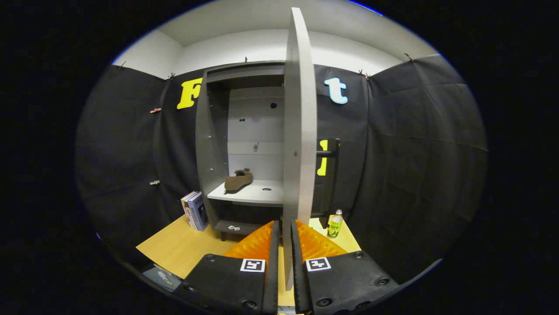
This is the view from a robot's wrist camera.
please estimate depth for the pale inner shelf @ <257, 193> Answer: about 61.6 centimeters
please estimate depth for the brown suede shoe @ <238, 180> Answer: about 62.4 centimeters
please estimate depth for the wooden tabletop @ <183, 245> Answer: about 51.3 centimeters
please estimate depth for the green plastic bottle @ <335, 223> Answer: about 66.6 centimeters
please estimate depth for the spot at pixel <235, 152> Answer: about 78.9 centimeters
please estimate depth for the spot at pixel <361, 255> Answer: about 6.0 centimeters
